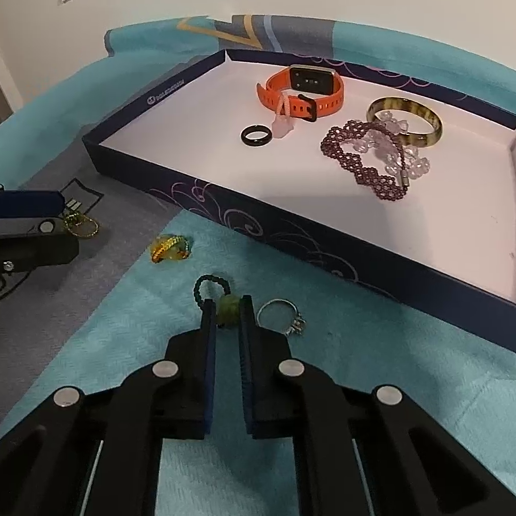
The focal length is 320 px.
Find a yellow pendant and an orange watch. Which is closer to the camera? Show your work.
Yellow pendant: at (168, 248), depth ~ 15.6 cm
Orange watch: at (300, 84), depth ~ 25.3 cm
Comparison: 15.6 < 25.3
Answer: yellow pendant
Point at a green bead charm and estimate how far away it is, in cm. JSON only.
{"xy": [228, 310], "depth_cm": 13.3}
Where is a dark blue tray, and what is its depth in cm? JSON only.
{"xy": [305, 234], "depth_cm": 13.1}
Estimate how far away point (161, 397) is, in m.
0.071
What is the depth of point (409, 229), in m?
0.147
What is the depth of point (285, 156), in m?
0.200
